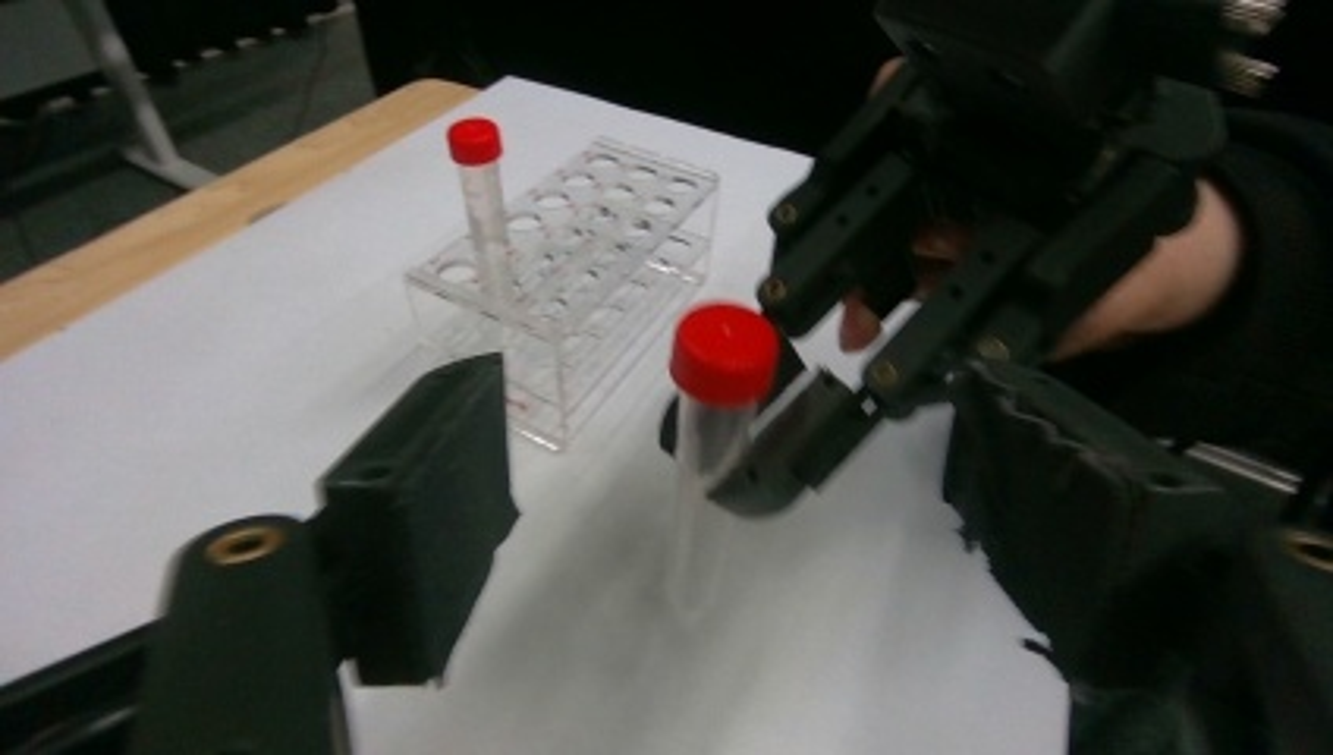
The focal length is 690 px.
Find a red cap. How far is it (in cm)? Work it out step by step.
Pixel: (724, 353)
Edges: (674, 345), (775, 365)
Size in pixels = sqrt((775 - 674)^2 + (365 - 345)^2) = 103 px
Physical size ≈ 2.0 cm
Distance from the camera = focal length * physical size / size in pixels = 690 * 2.0 / 103 = 13.4 cm
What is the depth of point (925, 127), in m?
0.166
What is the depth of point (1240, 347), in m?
0.203
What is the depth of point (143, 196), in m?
1.518
